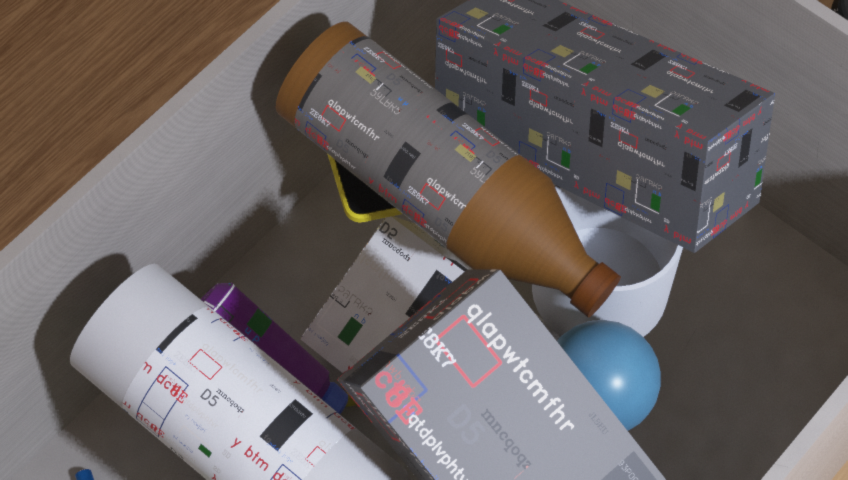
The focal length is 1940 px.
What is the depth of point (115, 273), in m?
1.17
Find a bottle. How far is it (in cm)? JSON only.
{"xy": [438, 166], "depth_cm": 109.7}
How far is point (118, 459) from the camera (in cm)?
123.1
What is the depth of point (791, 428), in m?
1.25
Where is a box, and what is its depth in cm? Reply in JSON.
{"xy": [610, 113], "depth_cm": 109.1}
